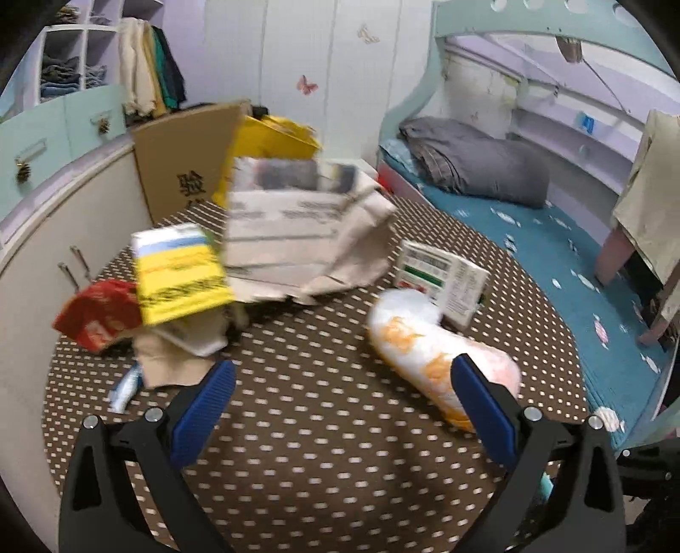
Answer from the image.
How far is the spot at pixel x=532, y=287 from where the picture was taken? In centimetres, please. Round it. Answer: 26 centimetres
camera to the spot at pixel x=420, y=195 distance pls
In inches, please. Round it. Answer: 47 inches
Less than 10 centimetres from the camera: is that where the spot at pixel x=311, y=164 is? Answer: no
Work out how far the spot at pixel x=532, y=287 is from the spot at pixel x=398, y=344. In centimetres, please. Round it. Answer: 23 centimetres
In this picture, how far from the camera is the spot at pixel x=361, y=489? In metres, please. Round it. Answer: 0.12 metres
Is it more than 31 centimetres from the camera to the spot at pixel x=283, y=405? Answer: no
